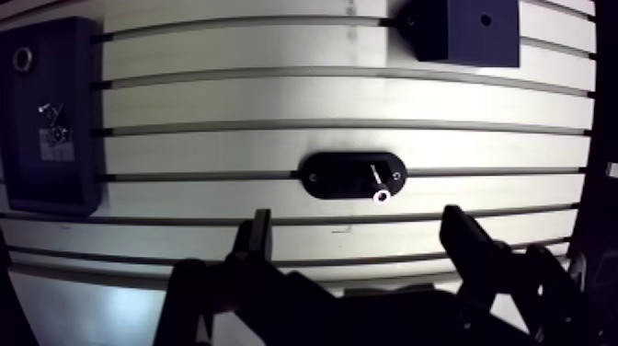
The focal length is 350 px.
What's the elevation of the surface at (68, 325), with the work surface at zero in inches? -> 0.6 in.
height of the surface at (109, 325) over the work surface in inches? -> 0.6 in.
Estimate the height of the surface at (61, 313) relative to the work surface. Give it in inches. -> 0.6 in.
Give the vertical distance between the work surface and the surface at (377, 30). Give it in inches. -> 0.0 in.
